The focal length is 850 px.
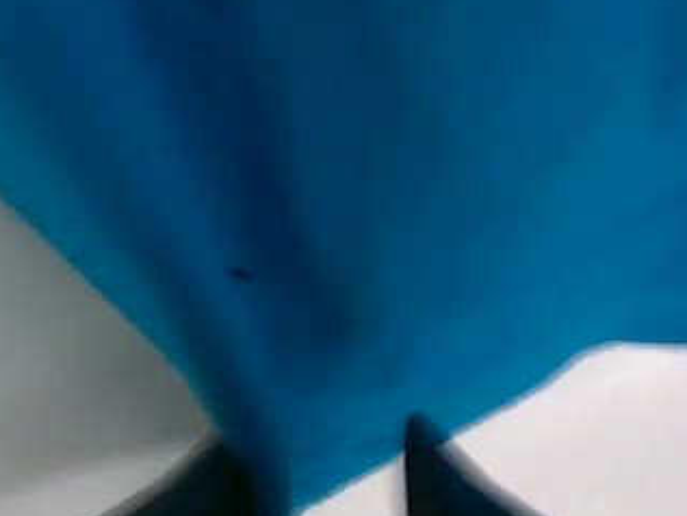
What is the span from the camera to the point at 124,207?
0.12 m

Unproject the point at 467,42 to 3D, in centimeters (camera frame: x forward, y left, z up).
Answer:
(13.1, -1.9, 3.2)

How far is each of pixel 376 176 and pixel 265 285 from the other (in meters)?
0.03

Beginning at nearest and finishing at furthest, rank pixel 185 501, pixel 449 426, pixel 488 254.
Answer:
pixel 185 501
pixel 488 254
pixel 449 426

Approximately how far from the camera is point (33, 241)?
10.4 centimetres

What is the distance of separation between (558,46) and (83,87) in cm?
7.5

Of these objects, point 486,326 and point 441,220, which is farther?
point 486,326

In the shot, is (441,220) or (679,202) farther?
(679,202)

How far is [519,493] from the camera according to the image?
225 millimetres

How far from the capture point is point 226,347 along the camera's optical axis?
14.6cm

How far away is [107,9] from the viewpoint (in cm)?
10.3

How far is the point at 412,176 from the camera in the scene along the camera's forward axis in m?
0.14

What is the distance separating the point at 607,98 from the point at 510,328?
0.05 meters

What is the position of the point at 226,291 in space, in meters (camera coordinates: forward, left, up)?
(0.140, 0.019, -0.006)

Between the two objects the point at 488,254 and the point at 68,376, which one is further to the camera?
the point at 488,254

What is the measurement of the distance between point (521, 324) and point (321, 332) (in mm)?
48

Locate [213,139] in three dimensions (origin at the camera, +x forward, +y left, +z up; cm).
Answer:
(12.3, 1.9, 1.7)

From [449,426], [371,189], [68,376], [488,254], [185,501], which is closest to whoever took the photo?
[185,501]

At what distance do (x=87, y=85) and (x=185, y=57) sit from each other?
0.044 feet

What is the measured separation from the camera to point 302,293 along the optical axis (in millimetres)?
151

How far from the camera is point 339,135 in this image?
13.2cm

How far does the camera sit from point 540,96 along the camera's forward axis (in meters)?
0.14
